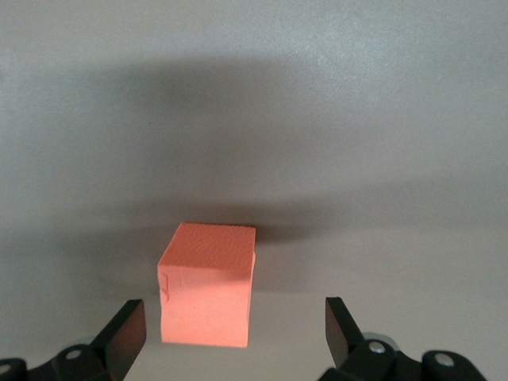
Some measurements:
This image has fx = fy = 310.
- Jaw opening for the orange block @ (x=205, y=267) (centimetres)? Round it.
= 6
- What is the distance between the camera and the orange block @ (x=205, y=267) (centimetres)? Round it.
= 20
